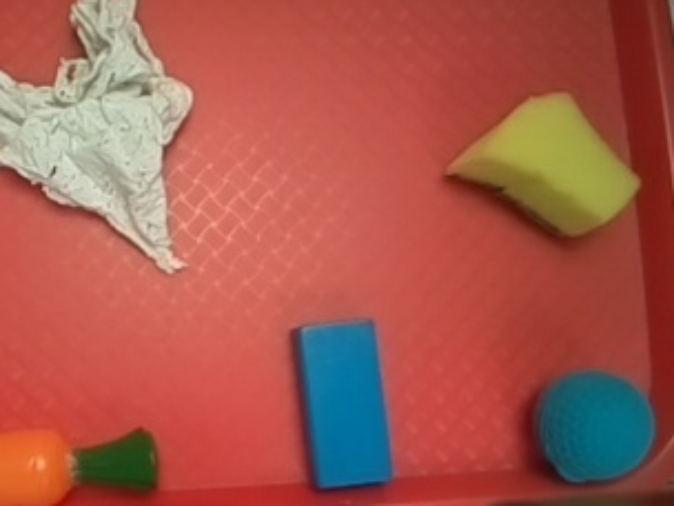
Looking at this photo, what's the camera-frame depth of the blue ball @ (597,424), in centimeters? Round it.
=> 28 centimeters
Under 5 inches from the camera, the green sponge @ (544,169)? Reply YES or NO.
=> NO
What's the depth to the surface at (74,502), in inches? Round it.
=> 10 inches
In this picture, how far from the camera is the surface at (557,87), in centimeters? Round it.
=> 34 centimeters
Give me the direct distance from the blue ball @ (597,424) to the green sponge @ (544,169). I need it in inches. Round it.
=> 4 inches
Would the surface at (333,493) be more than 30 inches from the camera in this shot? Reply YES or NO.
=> NO
